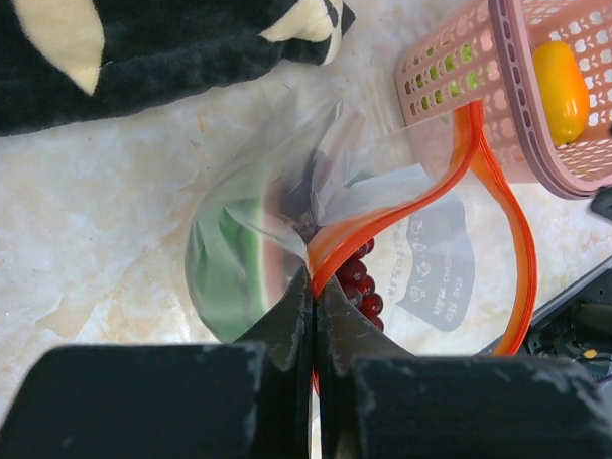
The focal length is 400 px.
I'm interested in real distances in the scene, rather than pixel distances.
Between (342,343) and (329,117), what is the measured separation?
0.34 meters

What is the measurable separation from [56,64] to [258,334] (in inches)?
9.26

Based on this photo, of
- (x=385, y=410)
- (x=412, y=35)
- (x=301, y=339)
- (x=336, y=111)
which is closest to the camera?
(x=385, y=410)

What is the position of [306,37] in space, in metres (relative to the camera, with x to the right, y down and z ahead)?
(0.000, -0.153, 0.312)

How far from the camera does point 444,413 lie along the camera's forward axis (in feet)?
0.10

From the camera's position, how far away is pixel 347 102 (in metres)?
0.40

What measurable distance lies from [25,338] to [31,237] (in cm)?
7.8

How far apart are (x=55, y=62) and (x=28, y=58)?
0.044 feet

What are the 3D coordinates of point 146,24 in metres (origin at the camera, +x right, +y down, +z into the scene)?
(-0.097, -0.125, 0.240)

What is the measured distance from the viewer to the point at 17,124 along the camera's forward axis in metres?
0.25

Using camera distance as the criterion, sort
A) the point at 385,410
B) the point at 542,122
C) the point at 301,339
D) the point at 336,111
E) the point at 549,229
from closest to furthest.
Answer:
the point at 385,410 < the point at 301,339 < the point at 542,122 < the point at 336,111 < the point at 549,229

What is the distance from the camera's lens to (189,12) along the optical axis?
0.25 metres

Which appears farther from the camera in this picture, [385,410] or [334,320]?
[334,320]

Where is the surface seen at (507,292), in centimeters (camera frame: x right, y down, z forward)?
(25.2, 7.8, 48.4)

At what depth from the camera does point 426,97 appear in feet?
1.23

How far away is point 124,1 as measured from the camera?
22.1 centimetres

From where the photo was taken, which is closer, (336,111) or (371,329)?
(371,329)

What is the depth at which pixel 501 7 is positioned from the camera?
0.839 ft

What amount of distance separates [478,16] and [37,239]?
1.244 feet

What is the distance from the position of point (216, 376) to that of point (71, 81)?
273mm

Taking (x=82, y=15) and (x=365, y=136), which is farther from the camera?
(x=365, y=136)

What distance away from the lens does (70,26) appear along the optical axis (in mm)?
217

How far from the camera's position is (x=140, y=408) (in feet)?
0.10
